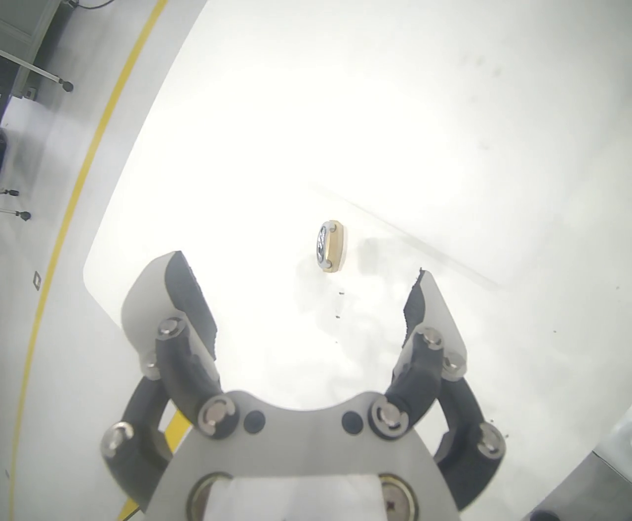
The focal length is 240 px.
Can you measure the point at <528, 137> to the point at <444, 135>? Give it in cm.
About 6.6 centimeters.
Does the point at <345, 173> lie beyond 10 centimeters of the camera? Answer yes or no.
Yes.
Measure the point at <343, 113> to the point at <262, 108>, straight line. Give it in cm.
About 9.1 centimeters.
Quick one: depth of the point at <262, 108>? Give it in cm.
About 25.5 centimeters.
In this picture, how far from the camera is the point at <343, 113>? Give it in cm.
About 22.7 centimeters.
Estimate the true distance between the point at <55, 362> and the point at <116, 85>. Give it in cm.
About 215.9 centimeters.
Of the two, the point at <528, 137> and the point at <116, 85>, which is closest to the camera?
The point at <528, 137>.
